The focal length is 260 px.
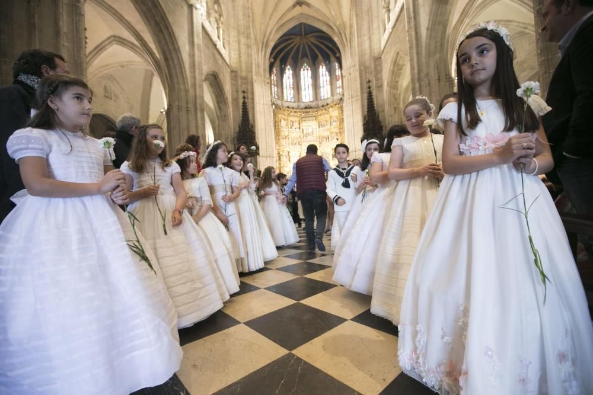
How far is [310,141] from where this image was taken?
92.2 feet

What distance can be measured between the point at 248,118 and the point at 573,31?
1111 cm

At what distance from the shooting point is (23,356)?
1.05 m

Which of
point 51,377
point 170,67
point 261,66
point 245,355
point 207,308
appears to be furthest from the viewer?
point 261,66

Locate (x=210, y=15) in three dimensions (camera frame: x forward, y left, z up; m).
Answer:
(11.53, 3.78, 7.97)

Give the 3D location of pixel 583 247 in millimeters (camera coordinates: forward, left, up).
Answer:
(2068, -2251, -391)

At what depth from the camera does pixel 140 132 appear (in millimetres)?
2158

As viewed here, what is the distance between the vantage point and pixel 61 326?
1.08 meters

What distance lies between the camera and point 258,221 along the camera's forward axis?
13.9ft

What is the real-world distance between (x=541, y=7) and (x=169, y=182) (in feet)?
16.2

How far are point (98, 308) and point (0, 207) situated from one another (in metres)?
1.06

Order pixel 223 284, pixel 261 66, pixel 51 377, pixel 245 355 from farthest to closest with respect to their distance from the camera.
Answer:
pixel 261 66 → pixel 223 284 → pixel 245 355 → pixel 51 377

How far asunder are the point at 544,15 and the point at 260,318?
2.73 metres

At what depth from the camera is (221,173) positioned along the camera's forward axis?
3.35 meters

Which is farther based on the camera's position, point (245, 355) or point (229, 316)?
point (229, 316)

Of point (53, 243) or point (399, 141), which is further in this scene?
point (399, 141)

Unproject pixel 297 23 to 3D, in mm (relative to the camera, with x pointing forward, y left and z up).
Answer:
(22938, -129, 15181)

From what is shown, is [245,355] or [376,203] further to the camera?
[376,203]

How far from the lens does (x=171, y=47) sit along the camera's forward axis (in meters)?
8.16

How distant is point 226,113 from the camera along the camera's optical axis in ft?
43.0

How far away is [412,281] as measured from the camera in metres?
1.17

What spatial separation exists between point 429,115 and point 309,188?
2.89 metres

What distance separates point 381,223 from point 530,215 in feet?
4.31
